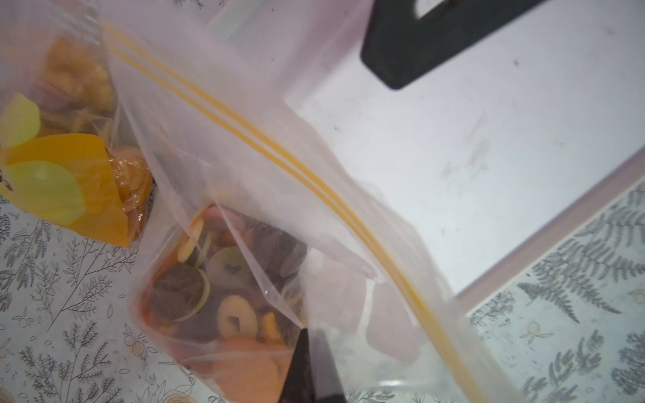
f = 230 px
Does the ray from the fingers go within 5 centimetres of the ziploc bag at pixel x=294, y=259?
Yes.
How much more must the gripper move forward for its fingers to be level with the ziploc bag at pixel x=294, y=259? Roughly is fine. Spell it out.
Eight centimetres.
